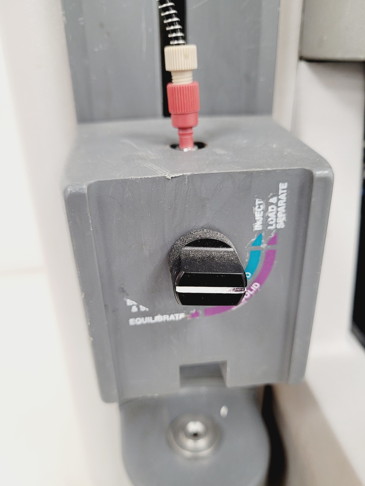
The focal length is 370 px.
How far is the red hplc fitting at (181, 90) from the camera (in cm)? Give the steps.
Edge pixels: (181, 44), (187, 149)
Actual size ≈ 3.3 cm
Size in the image = sqrt((187 - 181)^2 + (149 - 44)^2) = 105 px
Depth = focal length * actual size / size in the image = 370 * 3.3 / 105 = 11.6 cm
